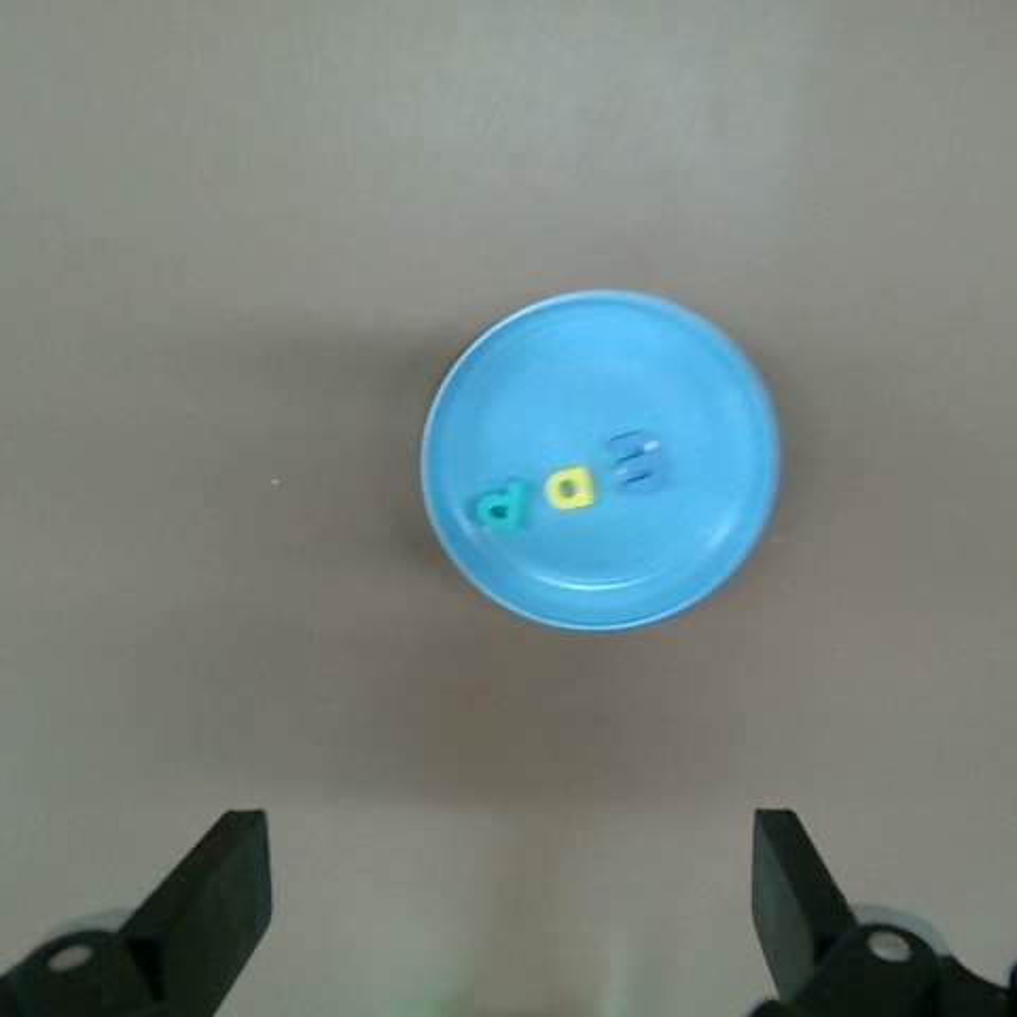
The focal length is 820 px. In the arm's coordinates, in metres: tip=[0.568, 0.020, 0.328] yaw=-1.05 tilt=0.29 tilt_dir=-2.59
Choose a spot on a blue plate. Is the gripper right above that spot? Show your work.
Blue plate: pixel (598, 435)
Where the gripper would land: (539, 414)
Gap right in the picture ≈ 0.034 m
Gap up in the picture ≈ -0.014 m
Picture right, in the arm's axes = (cos(yaw), sin(yaw)) = (cos(-1.05), sin(-1.05)) = (0.498, -0.867)
Picture up, in the arm's axes = (-sin(yaw), cos(yaw)) = (0.867, 0.498)
Move = gap right · picture right + gap up · picture up = 0.034 · (0.498, -0.867) + (-0.014) · (0.867, 0.498) = (0.005, -0.036) m
New position = tip + move = (0.568, 0.020) + (0.005, -0.036) = (0.573, -0.016) m
Length of the move = √(0.005² + (-0.036)²) = 0.036 m
Lined up (within 0.02 m)? 0.036 ≥ 0.02, so no
